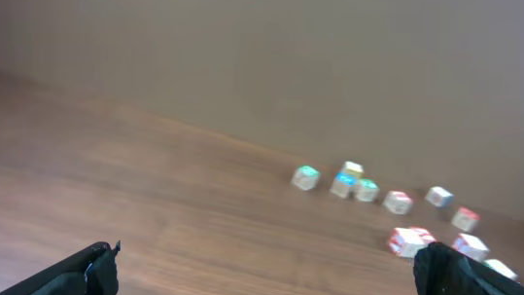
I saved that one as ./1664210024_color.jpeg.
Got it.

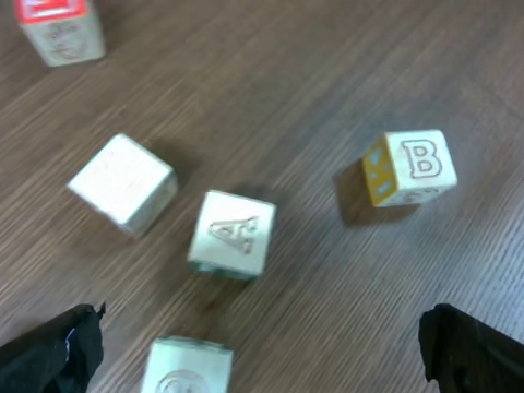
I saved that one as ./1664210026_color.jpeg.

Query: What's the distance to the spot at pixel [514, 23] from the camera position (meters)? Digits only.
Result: 0.241
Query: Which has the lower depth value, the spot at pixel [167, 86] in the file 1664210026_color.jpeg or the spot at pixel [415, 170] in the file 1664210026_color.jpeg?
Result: spot at pixel [415, 170] in the file 1664210026_color.jpeg
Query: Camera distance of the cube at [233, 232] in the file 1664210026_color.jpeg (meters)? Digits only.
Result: 0.144
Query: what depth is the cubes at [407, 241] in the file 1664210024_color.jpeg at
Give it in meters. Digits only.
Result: 0.438
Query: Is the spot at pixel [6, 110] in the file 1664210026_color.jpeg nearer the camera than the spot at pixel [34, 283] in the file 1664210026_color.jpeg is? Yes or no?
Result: No.
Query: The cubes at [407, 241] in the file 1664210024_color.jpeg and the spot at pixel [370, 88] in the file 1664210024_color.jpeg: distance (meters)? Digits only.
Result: 0.287
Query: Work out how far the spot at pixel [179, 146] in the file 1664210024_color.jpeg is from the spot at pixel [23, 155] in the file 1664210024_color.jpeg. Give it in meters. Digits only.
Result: 0.214
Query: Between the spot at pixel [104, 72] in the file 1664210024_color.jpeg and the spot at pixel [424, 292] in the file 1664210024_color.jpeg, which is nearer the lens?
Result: spot at pixel [424, 292] in the file 1664210024_color.jpeg
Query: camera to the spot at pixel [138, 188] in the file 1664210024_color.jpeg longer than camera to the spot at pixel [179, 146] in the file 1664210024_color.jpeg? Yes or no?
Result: No.
